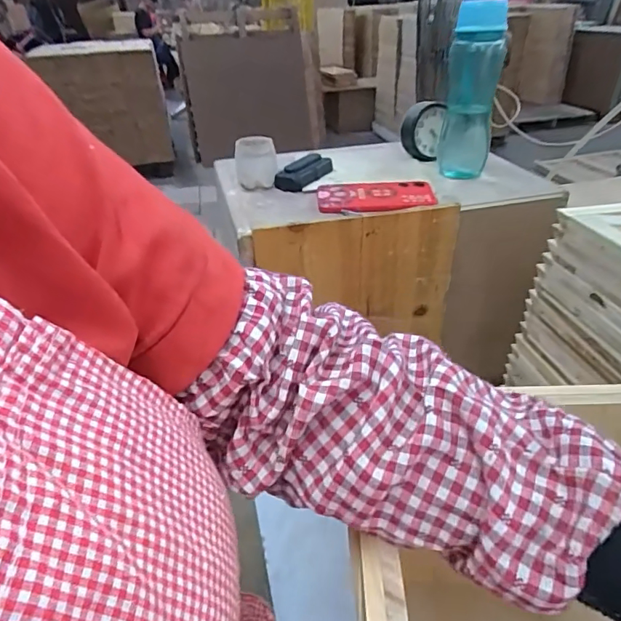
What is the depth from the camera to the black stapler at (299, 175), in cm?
76.6
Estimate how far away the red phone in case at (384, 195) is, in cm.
67.8
